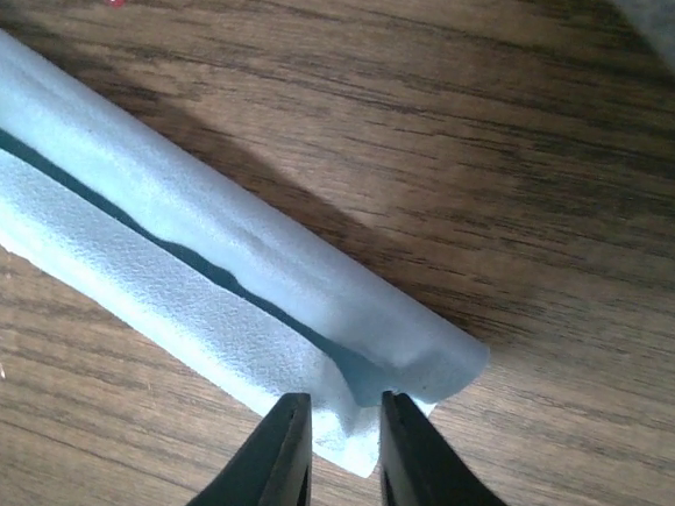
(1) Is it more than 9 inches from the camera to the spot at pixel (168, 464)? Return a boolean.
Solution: False
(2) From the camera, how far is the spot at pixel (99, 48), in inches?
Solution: That's 3.8 inches.
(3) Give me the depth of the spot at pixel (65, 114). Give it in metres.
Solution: Around 0.093 metres.
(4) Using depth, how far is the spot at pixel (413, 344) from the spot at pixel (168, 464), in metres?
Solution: ~0.095 metres
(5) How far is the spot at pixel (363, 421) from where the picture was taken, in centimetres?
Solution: The spot at pixel (363, 421) sits about 10.3 centimetres away.
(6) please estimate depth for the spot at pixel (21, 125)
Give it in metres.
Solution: I'd say 0.098 metres.
